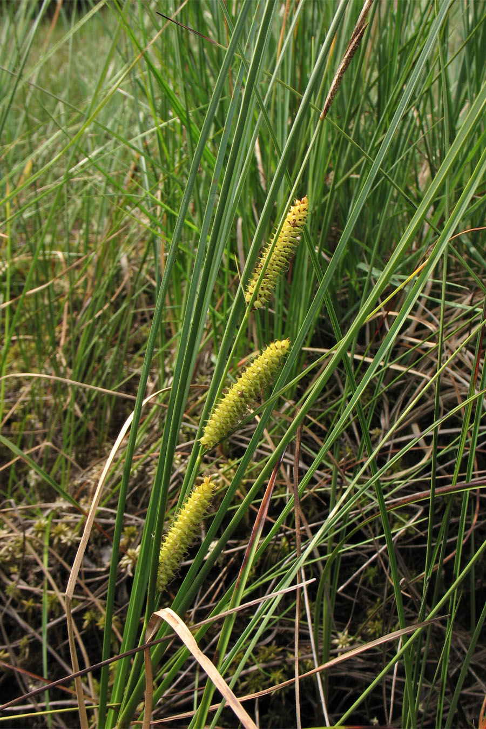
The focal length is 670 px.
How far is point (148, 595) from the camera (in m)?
0.269
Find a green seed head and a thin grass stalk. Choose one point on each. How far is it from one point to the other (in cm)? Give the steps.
Green seed head: at (183, 531), depth ≈ 25.9 cm
Thin grass stalk: at (146, 368), depth ≈ 26.9 cm
Gap across the image ≈ 6.5 cm
Depth gap = 26.9 - 25.9 = 1.0 cm
Straight-line distance = √(gap across the image² + depth gap²) = √(6.5² + 1.0²) = 6.6 cm
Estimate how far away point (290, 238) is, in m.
0.254
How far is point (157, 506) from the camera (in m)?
0.270
